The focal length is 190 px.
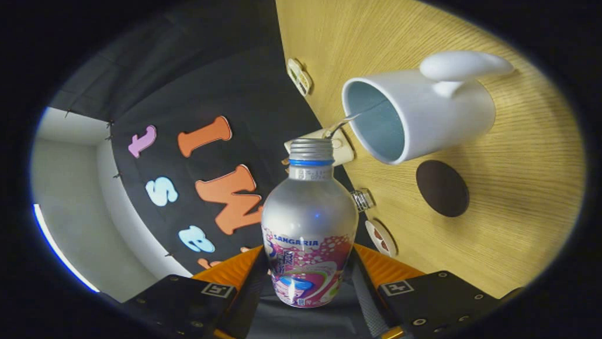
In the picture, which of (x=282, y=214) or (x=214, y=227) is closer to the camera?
(x=282, y=214)

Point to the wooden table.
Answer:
(507, 196)

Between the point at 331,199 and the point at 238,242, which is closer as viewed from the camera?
the point at 331,199

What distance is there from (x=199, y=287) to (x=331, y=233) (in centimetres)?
7.7

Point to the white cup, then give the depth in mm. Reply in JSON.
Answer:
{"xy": [419, 111], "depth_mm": 73}

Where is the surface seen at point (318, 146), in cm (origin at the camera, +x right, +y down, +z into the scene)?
(1.0, -1.4, 10.4)

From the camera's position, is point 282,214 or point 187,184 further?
point 187,184

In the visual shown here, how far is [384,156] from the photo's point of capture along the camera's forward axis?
110 millimetres

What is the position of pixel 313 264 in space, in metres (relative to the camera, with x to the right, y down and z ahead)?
(0.008, 0.064, 0.100)

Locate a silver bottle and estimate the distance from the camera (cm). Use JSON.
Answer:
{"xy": [308, 219], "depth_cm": 9.6}

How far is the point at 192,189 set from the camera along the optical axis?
2.279 feet

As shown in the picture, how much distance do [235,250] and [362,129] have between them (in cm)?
88.4

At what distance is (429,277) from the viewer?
62 mm

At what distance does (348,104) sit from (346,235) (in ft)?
0.309

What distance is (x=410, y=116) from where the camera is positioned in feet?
0.241

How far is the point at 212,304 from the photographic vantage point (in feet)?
0.175

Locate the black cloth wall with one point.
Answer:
[203, 79]

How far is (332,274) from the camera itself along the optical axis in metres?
0.108

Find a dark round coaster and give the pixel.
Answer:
(442, 188)

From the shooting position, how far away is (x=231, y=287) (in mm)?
70

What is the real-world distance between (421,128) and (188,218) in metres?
0.897

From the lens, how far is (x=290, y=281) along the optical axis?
10.6cm
